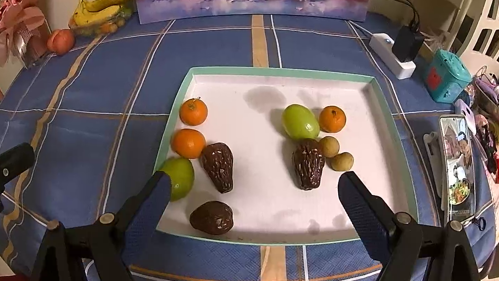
Planning a pinch grasp on the dark brown fruit at [308, 164]: how wide is it in cm?
3.4 centimetres.

The power strip at [392, 57] to the green fruit at [181, 178], how far in cm?
41.8 centimetres.

how far away is the dark brown fruit at [308, 164] from the camera in this shot
(Unit: cm)
21.6 centimetres.

Looking at this photo, is the green fruit at [181, 178] or the power strip farther from where the picture was taken?
The power strip.

